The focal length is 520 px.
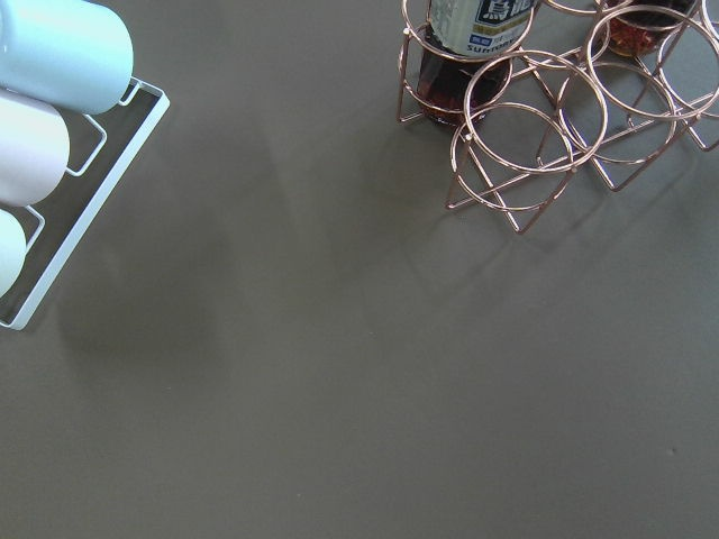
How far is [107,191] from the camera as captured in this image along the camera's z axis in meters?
0.429

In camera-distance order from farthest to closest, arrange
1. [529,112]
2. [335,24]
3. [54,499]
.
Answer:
[335,24] > [529,112] > [54,499]

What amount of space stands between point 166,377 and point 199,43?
0.981 ft

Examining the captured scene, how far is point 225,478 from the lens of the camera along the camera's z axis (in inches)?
14.55

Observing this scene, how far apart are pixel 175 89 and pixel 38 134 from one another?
15.3cm

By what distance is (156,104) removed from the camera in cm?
44.9

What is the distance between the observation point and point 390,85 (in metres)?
0.457

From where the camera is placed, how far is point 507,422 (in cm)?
37.7

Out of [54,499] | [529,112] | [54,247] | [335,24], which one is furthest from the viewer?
[335,24]

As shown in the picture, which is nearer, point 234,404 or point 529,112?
point 234,404

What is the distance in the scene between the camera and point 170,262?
0.416 meters

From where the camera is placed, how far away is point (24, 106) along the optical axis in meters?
0.329

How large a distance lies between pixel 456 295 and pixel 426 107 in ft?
0.518

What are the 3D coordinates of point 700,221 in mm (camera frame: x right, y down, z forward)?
(273, -41, 418)

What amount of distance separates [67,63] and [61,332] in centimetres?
19.8

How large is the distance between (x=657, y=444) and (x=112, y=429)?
392 mm

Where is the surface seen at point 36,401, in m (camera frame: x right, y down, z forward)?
(-0.241, 0.096, 0.387)

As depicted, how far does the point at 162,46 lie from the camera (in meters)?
0.474

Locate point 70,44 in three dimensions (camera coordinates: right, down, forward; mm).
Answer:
(-184, -145, 330)

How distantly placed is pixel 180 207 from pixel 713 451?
44.2cm

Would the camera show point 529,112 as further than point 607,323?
Yes

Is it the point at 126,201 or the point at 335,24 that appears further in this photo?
the point at 335,24

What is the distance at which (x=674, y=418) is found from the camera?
0.376 metres
